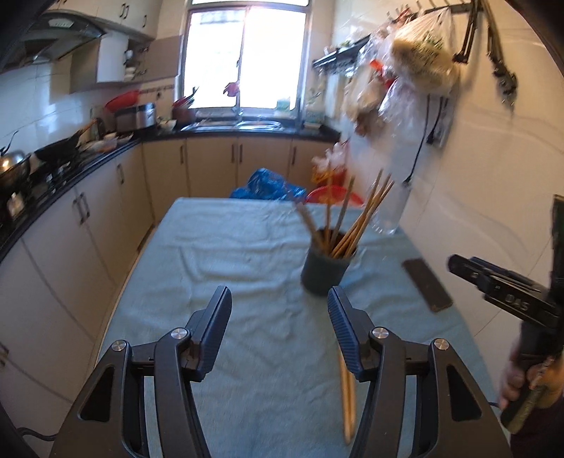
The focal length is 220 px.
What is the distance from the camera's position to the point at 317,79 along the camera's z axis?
1505 mm

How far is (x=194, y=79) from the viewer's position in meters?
1.51

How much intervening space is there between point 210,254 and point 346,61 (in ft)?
4.84

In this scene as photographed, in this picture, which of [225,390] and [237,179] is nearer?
[225,390]

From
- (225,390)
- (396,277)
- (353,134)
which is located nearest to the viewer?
(225,390)

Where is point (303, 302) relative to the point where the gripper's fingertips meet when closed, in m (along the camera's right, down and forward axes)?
(0.041, 0.084, 0.234)

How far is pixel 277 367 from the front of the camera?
0.26 meters

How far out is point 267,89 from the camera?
165.6cm

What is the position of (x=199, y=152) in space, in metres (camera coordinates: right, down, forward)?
(-0.560, -0.571, 1.349)

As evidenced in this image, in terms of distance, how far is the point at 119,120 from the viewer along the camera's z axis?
3.504ft

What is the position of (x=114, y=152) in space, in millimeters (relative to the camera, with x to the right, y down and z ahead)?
(-959, -475, 912)

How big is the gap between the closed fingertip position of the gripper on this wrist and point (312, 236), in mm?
188

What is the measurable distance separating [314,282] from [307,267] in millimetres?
29

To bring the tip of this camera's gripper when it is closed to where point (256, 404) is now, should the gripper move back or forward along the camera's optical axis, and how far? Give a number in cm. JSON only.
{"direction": "forward", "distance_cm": 8.3}

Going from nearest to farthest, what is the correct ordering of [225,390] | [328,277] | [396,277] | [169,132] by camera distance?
[225,390]
[328,277]
[396,277]
[169,132]

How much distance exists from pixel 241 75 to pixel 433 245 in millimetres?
1955

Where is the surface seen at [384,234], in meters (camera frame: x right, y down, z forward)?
(0.301, 0.000, 0.577)

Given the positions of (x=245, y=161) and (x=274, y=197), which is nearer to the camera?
(x=274, y=197)

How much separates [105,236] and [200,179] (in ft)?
2.59

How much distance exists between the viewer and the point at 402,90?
0.55 metres

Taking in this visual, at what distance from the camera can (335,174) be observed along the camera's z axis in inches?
50.62

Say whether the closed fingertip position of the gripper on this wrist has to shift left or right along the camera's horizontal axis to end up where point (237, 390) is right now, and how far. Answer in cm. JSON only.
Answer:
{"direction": "left", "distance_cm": 5.6}

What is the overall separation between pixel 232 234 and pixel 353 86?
1110 millimetres

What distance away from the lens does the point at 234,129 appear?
135.2 cm

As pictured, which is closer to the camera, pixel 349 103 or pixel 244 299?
pixel 244 299

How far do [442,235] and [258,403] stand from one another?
688mm

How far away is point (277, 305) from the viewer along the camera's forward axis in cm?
35.4
